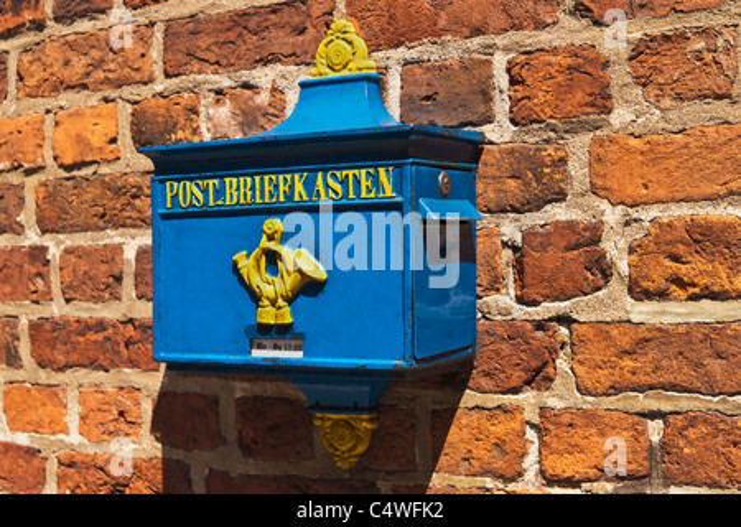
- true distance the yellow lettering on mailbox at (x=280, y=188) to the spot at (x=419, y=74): 0.33 m
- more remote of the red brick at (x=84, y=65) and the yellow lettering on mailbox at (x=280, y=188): The red brick
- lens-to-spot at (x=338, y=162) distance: 1.94 m
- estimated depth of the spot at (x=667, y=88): 1.99 m
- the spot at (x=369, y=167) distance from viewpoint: 1.92 m
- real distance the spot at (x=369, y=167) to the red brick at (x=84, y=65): 0.76 m
